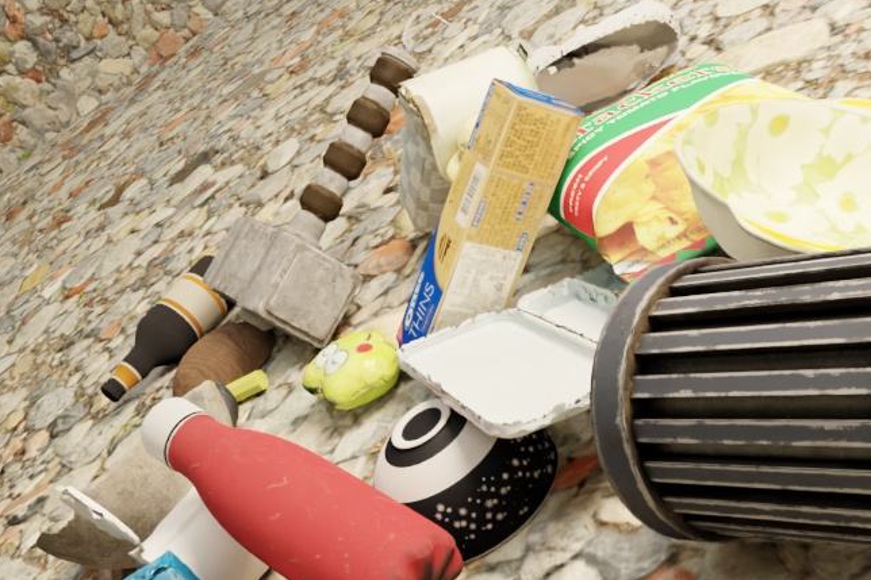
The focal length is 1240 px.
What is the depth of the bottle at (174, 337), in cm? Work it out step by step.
Opposite edges: (101, 392), (211, 288)
True span ≈ 15.5 cm
Span in pixels = √((211 − 101)² + (392 − 288)²) = 151 px
Distance from the camera = focal length × true span ÷ span in pixels = 1240 × 15.5 ÷ 151 = 127.3 cm
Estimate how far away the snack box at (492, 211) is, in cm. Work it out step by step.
Opposite edges: (504, 81), (403, 345)
True span ≈ 19.9 cm
Span in pixels = √((504 − 403)² + (345 − 81)²) = 283 px
Distance from the camera = focal length × true span ÷ span in pixels = 1240 × 19.9 ÷ 283 = 87.2 cm
